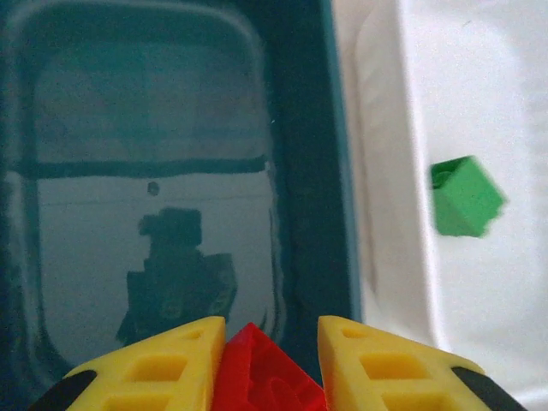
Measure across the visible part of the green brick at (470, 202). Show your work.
Actual size ≈ 4.7 cm
Opposite edges: (466, 157), (473, 235)
Size in pixels = √((473 − 466)² + (235 − 157)²) = 78 px
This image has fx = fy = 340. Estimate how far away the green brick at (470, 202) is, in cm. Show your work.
Depth = focal length × actual size ÷ size in pixels = 340 × 4.7 ÷ 78 = 20.5 cm
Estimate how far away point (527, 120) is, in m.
0.247
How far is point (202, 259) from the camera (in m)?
0.186
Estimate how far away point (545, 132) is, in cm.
23.9
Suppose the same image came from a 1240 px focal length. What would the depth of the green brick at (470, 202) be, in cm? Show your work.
Depth = focal length × actual size ÷ size in pixels = 1240 × 4.7 ÷ 78 = 74.7 cm
